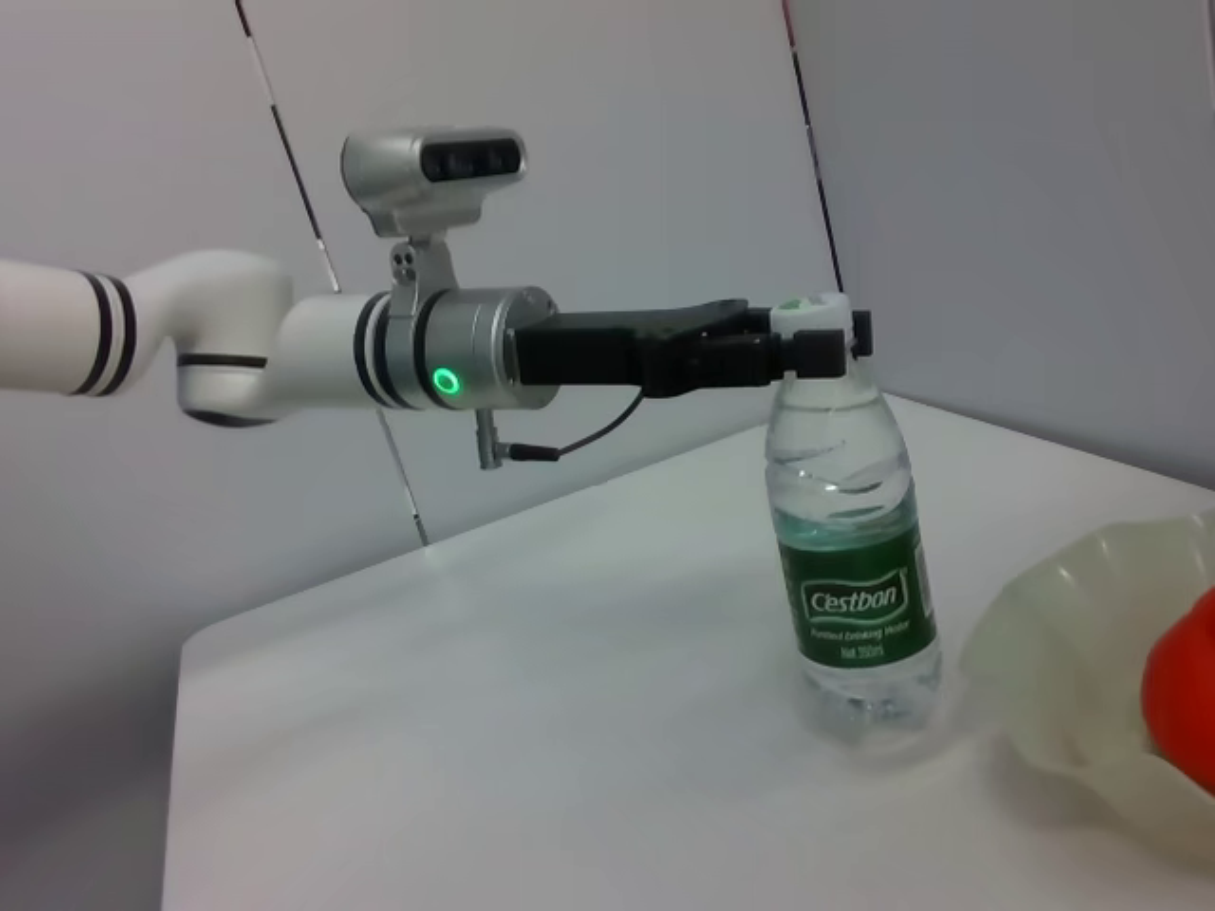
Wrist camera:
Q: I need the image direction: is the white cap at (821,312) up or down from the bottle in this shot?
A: Up
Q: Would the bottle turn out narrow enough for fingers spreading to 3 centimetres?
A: Nope
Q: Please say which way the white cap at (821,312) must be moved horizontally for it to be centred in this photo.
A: Left
